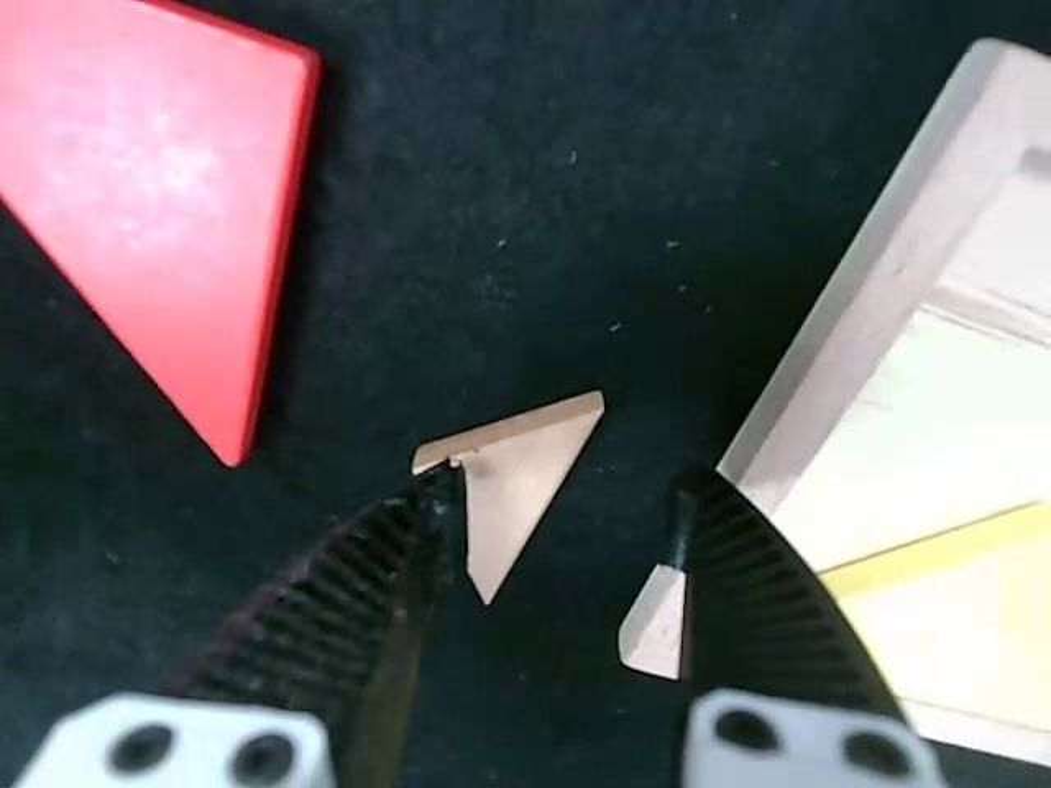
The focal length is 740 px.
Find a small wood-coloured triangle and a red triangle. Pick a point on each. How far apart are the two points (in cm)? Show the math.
Small wood-coloured triangle: pixel (519, 478), depth ≈ 13.7 cm
Red triangle: pixel (148, 212), depth ≈ 11.0 cm
Gap across the image ≈ 6.9 cm
Depth gap = 13.7 − 11.0 = 2.7 cm
Straight-line distance = √(gap across the image² + depth gap²) = √(6.9² + 2.7²) = 7.4 cm
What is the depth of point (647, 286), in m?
0.12
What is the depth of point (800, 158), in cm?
11.1
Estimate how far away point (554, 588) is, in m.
0.15
